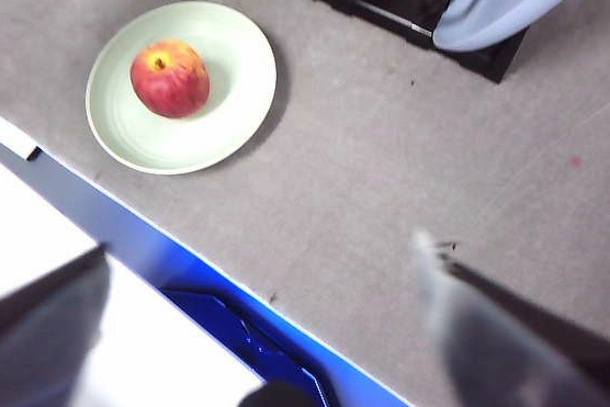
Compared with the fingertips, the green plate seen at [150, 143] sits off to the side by 12 centimetres to the left.
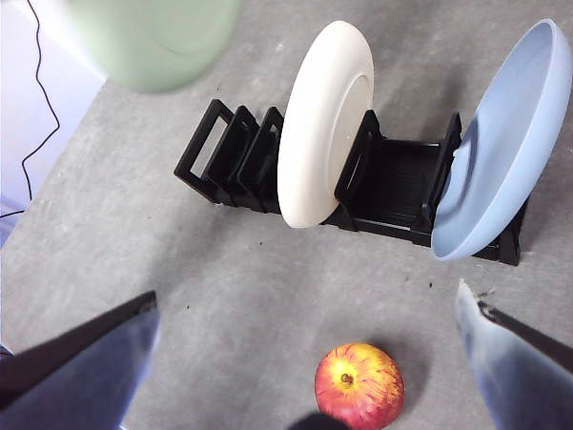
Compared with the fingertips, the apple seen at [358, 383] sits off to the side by 4 centimetres to the right.
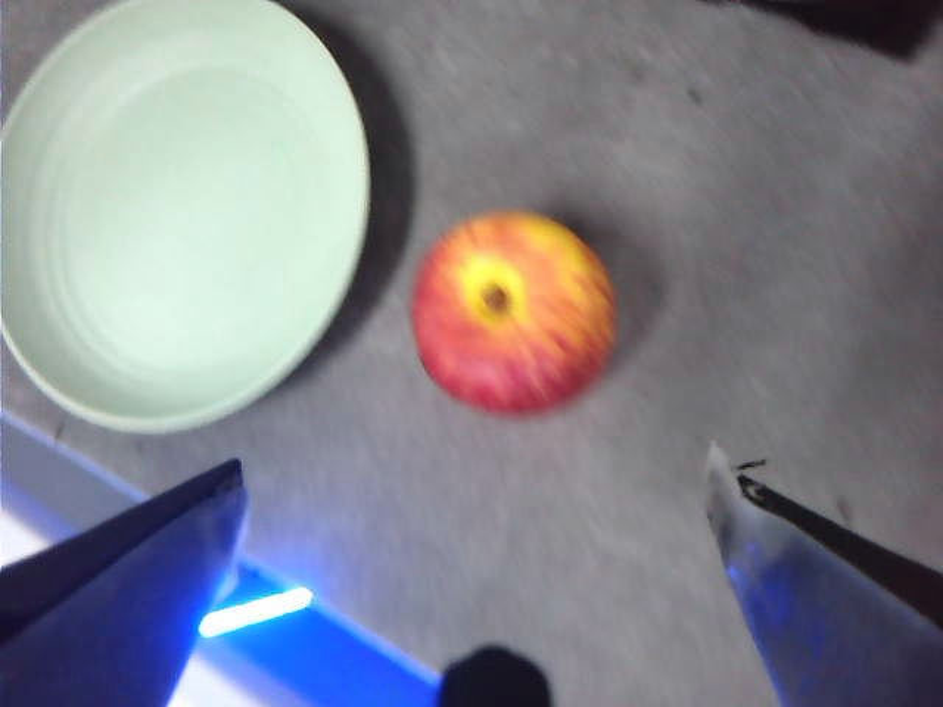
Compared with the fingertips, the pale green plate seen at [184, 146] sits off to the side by 15 centimetres to the left.
